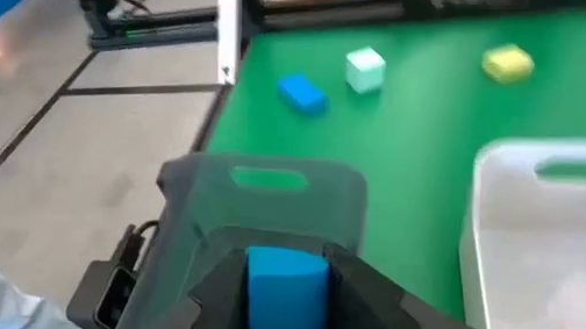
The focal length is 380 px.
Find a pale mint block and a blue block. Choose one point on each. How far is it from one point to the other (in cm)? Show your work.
Pale mint block: at (364, 62), depth: about 38.6 cm
Blue block: at (302, 95), depth: about 39.5 cm
Difference across the image: about 7.0 cm
Depth difference = 39.5 - 38.6 = 0.9 cm
Total distance = sqrt(difference across the image^2 + depth difference^2) = sqrt(7.0^2 + 0.9^2) = 7.1 cm
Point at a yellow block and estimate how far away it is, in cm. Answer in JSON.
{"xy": [507, 61], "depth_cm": 36.4}
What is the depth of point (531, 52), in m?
0.384
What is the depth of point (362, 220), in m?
0.221
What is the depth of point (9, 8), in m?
2.656
